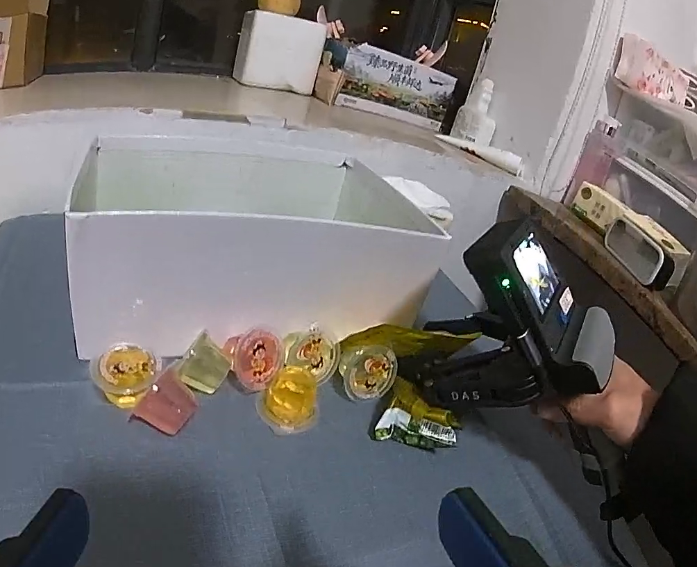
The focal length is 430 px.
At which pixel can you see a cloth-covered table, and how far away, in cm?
(205,547), 18.7 cm

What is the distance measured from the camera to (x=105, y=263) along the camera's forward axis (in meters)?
0.238

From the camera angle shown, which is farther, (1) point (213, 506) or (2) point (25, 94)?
(2) point (25, 94)

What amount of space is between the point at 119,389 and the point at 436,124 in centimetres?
99.5

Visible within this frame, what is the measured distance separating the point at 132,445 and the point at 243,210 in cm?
30.7

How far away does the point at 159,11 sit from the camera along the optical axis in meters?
0.793

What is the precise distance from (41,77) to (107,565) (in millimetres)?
992

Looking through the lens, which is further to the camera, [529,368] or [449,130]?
[449,130]

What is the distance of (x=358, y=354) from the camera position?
0.322m

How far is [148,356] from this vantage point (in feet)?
0.836

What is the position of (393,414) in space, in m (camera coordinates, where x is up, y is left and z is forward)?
(-0.092, -0.034, 0.295)

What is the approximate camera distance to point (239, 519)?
0.686ft

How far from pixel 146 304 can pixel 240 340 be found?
2.77 inches

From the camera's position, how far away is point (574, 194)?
859mm

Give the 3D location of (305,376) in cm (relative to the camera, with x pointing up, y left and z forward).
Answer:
(-6.5, 3.0, 29.5)

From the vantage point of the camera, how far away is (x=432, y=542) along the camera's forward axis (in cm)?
23.6

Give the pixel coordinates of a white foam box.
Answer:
(280, 51)

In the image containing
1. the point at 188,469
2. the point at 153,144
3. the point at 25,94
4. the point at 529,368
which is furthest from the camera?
the point at 25,94

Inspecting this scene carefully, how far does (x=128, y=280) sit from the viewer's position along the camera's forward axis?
0.827 ft
